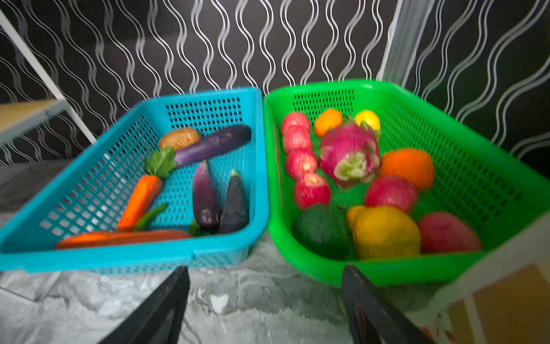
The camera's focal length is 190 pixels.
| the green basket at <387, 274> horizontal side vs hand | Right |
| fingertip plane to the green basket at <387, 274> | 31mm |
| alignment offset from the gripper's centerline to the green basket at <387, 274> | Right by 93mm / down by 44mm |
